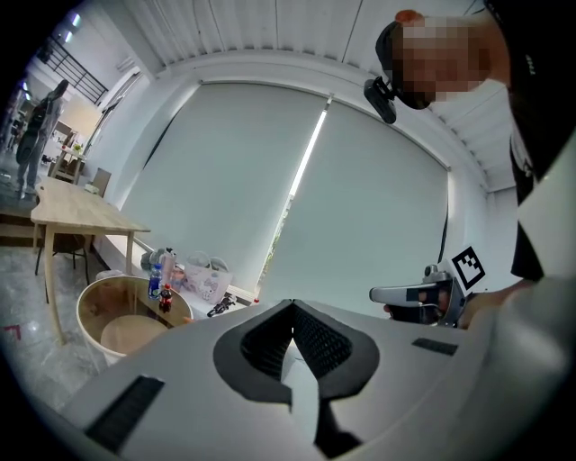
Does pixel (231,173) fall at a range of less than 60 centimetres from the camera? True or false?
false
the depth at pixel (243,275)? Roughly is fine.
102 centimetres
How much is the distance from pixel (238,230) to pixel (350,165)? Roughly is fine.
105 centimetres
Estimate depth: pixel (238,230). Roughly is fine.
102 centimetres
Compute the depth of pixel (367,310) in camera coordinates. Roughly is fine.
96 centimetres
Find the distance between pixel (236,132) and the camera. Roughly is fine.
104 centimetres
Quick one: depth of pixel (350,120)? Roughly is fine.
103 centimetres
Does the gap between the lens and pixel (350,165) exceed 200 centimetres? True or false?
false
